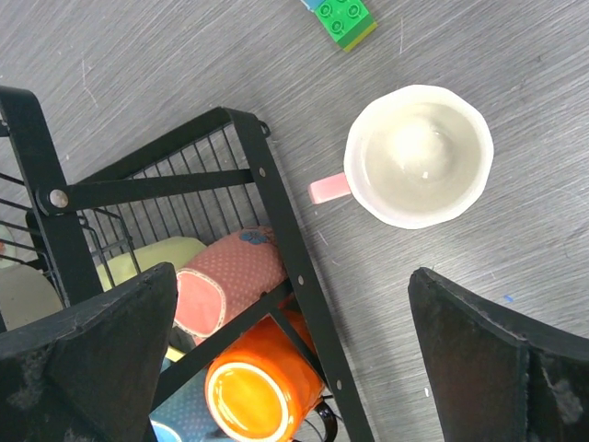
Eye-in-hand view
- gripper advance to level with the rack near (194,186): 0.100 meters
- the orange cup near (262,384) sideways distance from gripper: 0.025 meters to the left
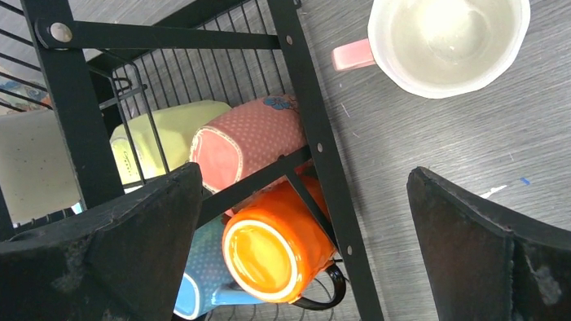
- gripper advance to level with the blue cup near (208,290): 0.006 meters
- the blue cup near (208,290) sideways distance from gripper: 0.085 meters to the left
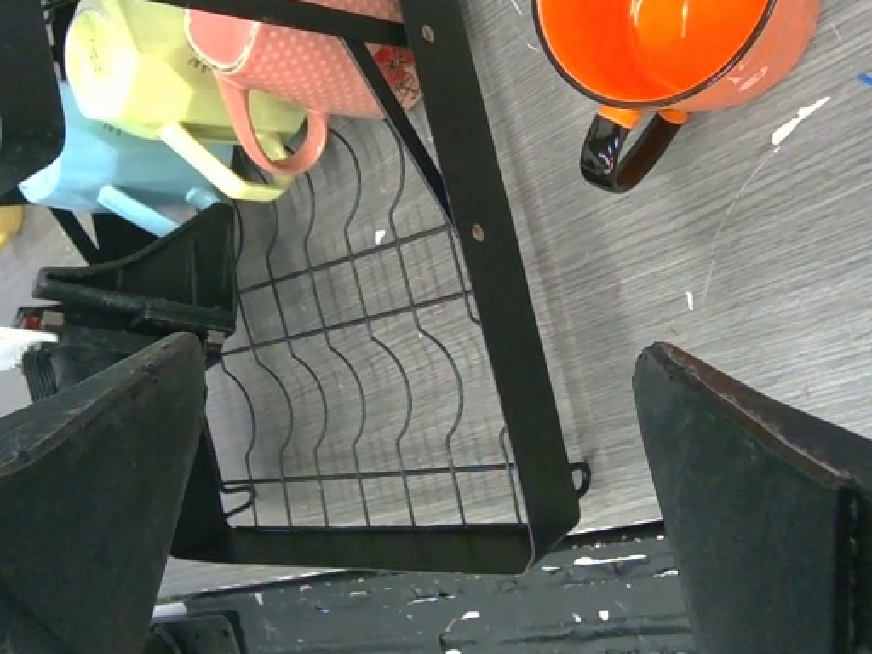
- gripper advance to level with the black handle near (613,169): 0.122 meters
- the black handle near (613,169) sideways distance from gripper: 0.072 meters to the right
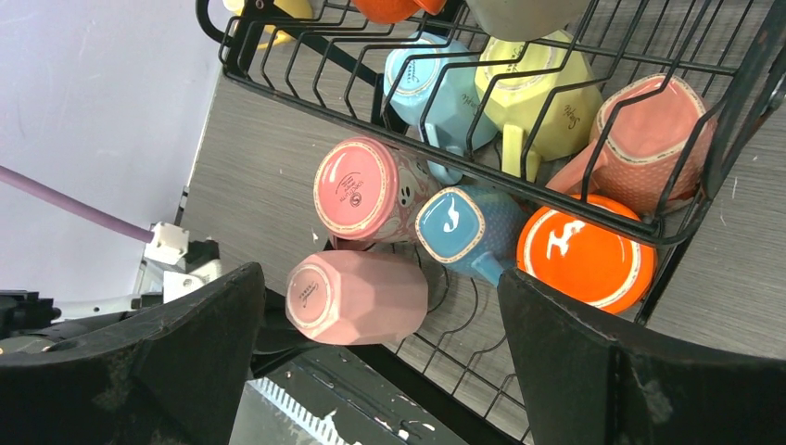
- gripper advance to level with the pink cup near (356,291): 0.084 meters
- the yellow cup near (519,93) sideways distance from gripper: 0.091 meters to the right
